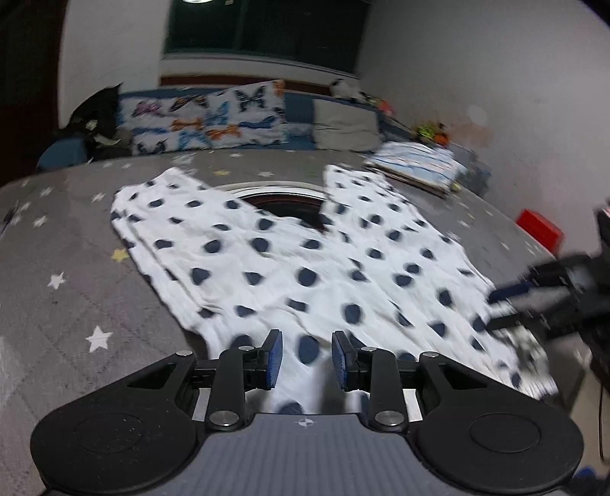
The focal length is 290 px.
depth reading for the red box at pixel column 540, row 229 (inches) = 44.9
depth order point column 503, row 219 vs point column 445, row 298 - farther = point column 503, row 219
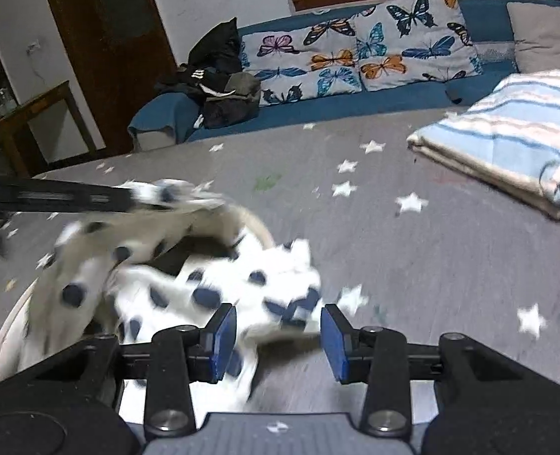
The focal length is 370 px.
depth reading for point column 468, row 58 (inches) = 56.6
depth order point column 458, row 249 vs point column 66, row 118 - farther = point column 66, row 118
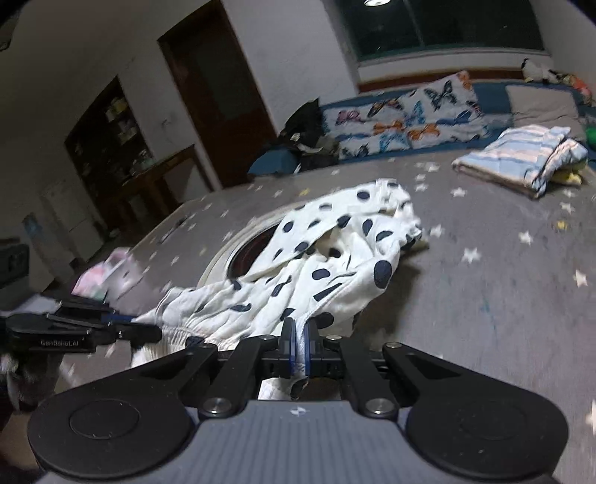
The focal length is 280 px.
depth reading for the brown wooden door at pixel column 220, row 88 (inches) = 90.4
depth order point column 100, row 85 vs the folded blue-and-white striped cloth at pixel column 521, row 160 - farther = point column 100, row 85
